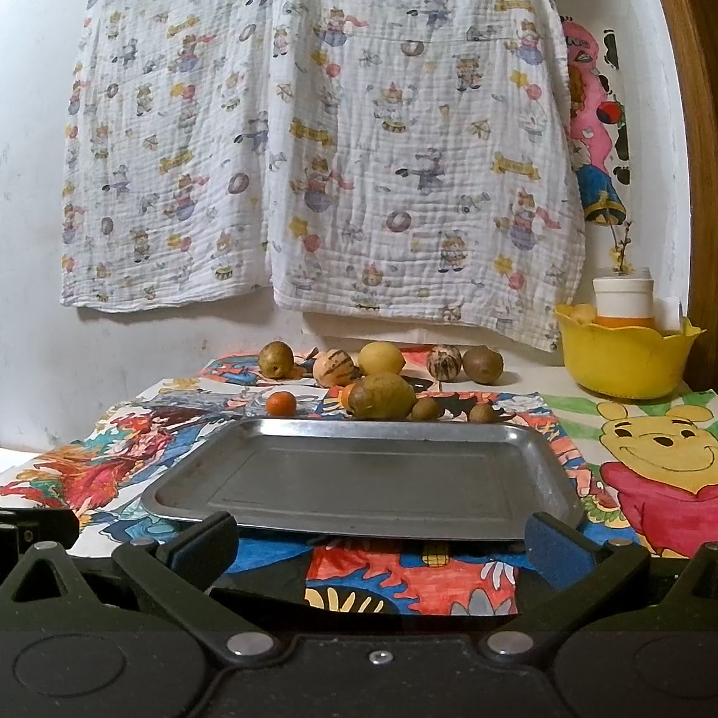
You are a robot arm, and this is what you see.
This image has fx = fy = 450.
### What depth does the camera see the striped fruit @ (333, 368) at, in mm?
about 563 mm

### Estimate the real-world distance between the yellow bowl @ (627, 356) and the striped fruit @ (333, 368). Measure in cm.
about 36.2 cm

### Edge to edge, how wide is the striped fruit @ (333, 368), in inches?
about 2.1 in

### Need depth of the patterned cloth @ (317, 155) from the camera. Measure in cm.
about 57.4 cm

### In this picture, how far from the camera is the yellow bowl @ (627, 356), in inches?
about 18.1 in

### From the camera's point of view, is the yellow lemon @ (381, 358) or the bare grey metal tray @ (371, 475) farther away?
the yellow lemon

